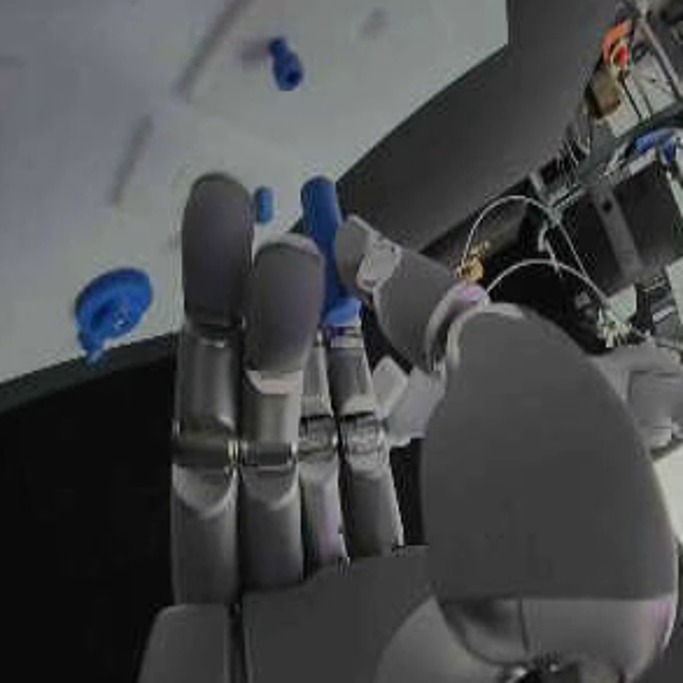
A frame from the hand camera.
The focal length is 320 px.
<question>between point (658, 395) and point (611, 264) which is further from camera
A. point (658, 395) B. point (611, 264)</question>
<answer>B</answer>
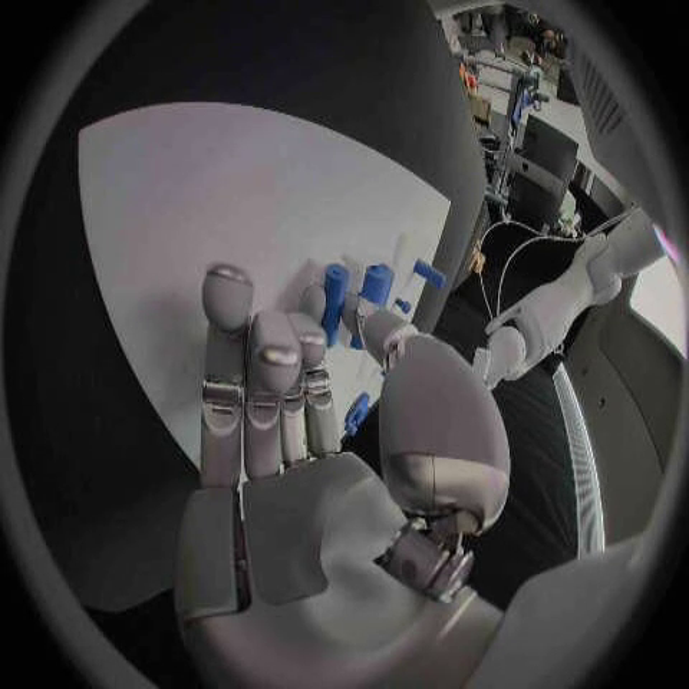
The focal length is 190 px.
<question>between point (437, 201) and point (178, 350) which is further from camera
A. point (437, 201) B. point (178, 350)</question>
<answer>A</answer>
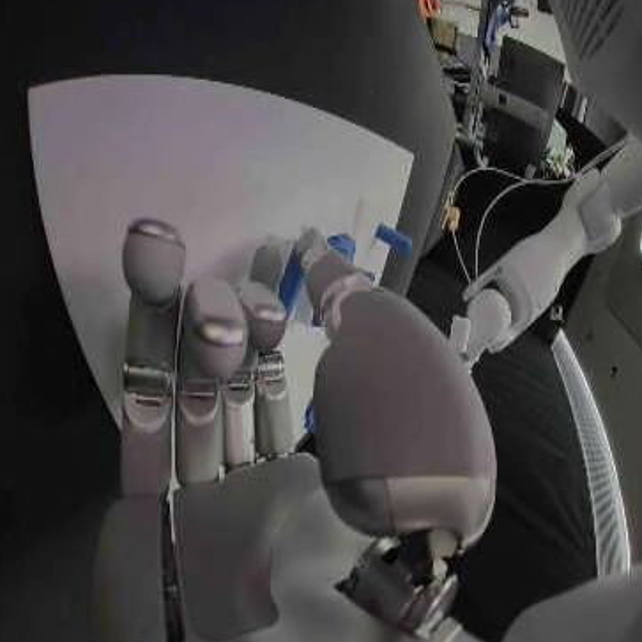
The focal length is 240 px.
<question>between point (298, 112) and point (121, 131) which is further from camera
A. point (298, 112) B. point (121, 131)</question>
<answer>A</answer>
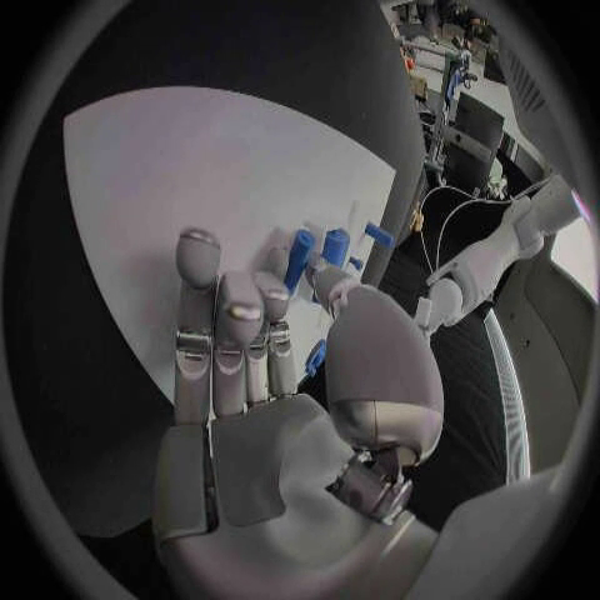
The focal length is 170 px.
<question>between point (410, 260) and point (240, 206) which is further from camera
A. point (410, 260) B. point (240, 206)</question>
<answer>A</answer>
